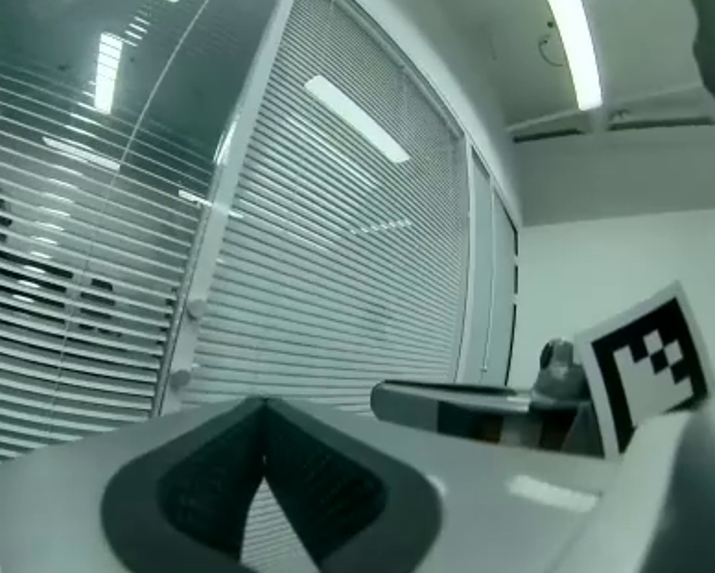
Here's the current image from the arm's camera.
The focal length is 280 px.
range to point (496, 72): 2007 mm.
estimated depth of point (382, 190): 745 mm.
Euclidean distance point (386, 45) to point (325, 385): 1115 mm.
depth of point (325, 385): 585 mm.
true distance point (271, 129) to point (190, 277): 329 mm.
nearest pick (point (386, 45), point (190, 277)): Point (190, 277).
distance from camera to point (271, 129): 474 mm.
